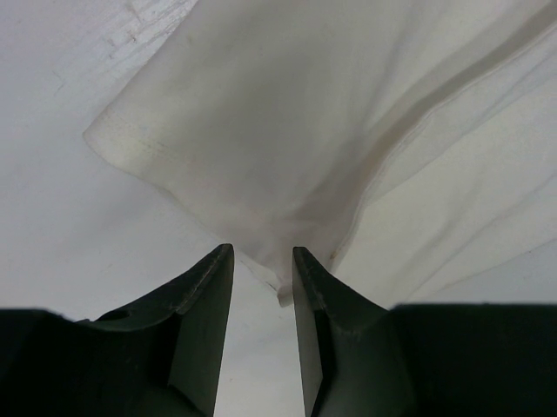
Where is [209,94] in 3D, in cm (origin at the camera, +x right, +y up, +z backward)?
(-3.0, 5.5, -15.6)

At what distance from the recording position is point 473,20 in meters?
0.142

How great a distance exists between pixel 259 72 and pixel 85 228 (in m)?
0.129

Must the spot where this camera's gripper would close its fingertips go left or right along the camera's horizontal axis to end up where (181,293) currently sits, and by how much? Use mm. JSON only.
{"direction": "left", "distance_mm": 20}

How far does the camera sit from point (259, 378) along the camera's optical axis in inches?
10.40

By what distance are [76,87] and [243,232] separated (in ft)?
0.352

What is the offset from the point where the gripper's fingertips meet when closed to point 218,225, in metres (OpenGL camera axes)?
(-0.026, 0.011, -0.040)

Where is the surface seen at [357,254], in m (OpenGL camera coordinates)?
(0.049, -0.024, -0.204)

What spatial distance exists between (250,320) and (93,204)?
0.122 meters

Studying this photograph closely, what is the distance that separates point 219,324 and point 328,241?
0.091m

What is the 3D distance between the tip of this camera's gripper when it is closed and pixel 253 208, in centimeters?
4.1

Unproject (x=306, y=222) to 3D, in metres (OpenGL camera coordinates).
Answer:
(0.018, -0.005, -0.191)

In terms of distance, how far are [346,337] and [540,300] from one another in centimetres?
24.6

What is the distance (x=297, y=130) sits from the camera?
0.543 feet

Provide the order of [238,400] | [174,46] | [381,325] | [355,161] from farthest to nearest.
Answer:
[238,400] > [355,161] > [174,46] > [381,325]

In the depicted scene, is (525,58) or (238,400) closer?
(525,58)

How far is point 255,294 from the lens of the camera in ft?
0.721

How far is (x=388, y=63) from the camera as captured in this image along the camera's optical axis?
15.0cm

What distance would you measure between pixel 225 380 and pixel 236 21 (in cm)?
24.6

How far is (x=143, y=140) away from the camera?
165mm

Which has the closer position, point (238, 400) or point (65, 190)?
point (65, 190)

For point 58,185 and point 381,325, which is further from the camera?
point 58,185

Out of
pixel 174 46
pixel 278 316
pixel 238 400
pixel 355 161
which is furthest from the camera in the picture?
pixel 238 400

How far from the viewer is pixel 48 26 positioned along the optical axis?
141mm

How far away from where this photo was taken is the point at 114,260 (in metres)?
0.203

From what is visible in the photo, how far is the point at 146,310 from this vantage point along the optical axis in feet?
0.254

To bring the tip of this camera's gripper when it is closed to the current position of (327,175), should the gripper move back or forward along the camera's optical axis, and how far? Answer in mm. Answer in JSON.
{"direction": "forward", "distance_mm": 27}
